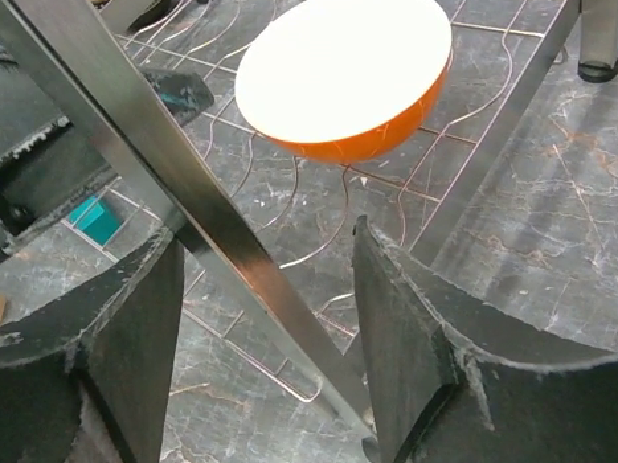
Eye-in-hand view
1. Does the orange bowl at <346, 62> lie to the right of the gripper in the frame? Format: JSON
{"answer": true}
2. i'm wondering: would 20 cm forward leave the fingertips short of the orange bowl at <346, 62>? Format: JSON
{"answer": false}
